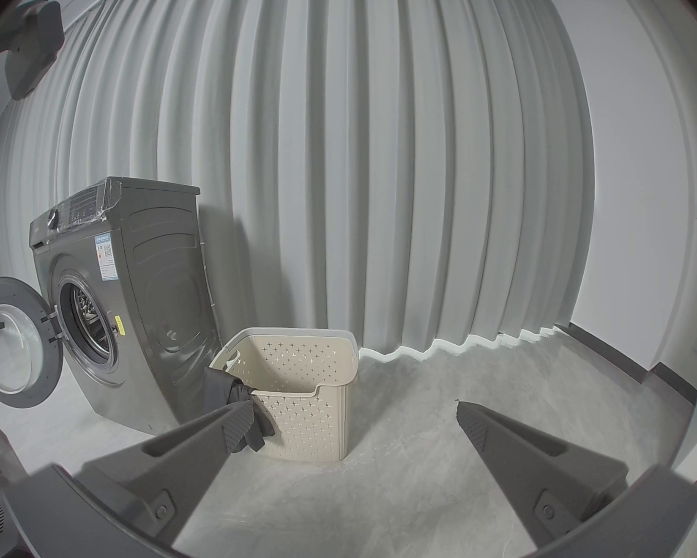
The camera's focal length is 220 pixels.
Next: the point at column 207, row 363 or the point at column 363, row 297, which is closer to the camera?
point at column 207, row 363
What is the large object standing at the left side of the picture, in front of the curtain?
It is a grey front-loading washing machine.
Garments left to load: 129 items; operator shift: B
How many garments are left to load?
There are 129 items left to load.
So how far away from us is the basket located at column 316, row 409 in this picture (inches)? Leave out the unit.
18.7
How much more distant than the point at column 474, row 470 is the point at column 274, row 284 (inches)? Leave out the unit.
20.4
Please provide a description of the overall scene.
A grey front-loading washing machine with its door open stands on a pale floor, beside a cream perforated basket with dark fabric draped over its rim. Long pale curtains hang behind them, and two dark gripper fingers extend into view from the bottom of the picture.
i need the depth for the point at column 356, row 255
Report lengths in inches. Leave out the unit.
37.8
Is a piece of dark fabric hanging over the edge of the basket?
Yes, a piece of dark fabric is hanging over the edge of the basket.
